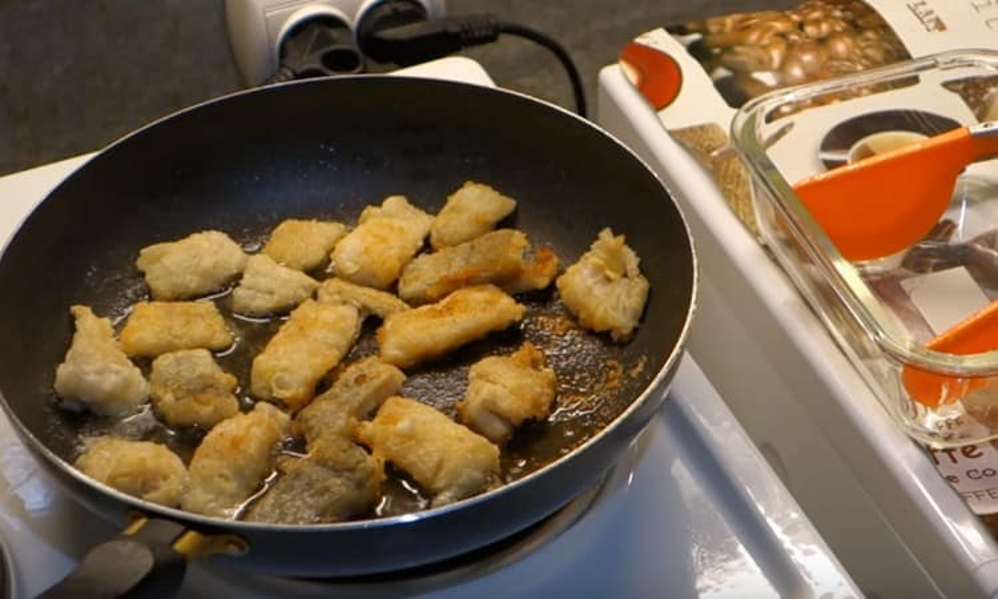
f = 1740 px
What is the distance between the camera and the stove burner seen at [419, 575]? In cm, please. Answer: 62.6 cm.
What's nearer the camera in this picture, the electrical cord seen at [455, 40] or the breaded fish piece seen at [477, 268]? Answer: The breaded fish piece.
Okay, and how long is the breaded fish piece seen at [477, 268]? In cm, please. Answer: 6.6 cm.
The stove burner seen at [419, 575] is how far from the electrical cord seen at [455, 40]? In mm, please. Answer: 322 mm.
